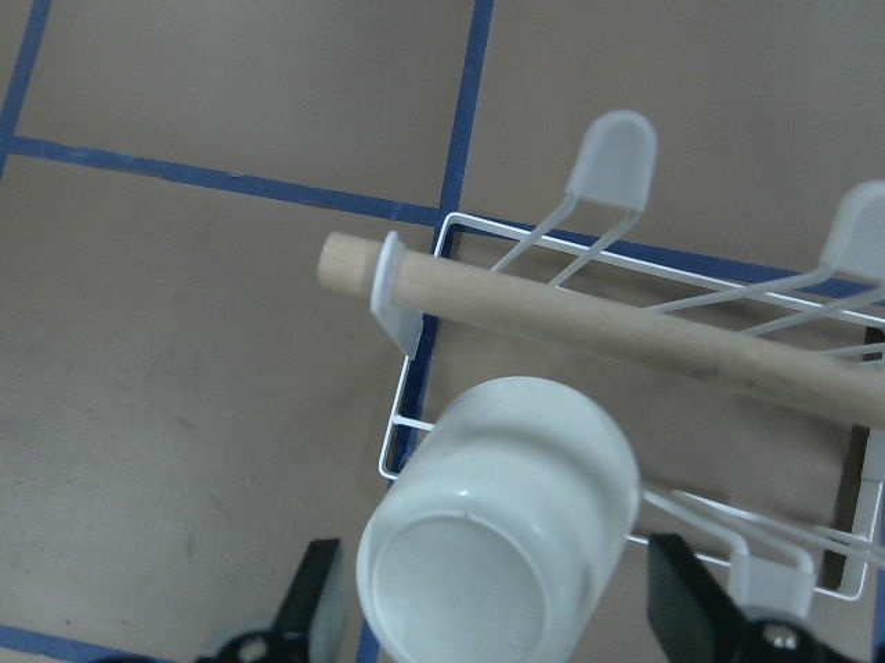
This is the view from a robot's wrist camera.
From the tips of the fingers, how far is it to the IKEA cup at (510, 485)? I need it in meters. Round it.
It measures 0.02 meters.
